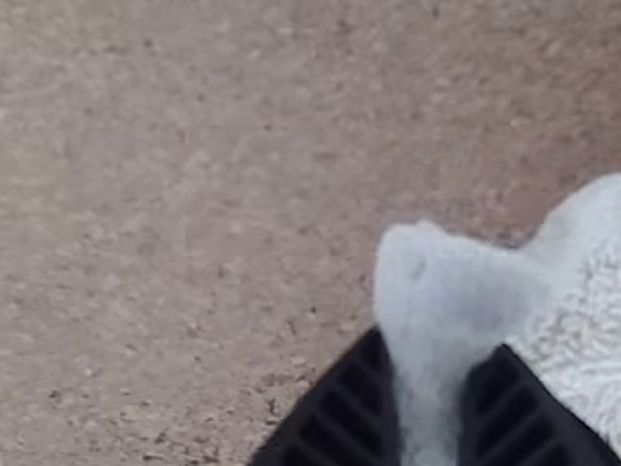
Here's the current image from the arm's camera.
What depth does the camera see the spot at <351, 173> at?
Looks like 14.8 cm.

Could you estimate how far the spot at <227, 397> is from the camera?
About 15.4 cm from the camera.

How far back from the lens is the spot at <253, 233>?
Roughly 15.0 cm.

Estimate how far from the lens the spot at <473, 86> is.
About 14.6 cm from the camera.

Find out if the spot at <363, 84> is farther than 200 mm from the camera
no

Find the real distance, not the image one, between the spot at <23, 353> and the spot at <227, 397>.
The distance is about 3.0 cm.

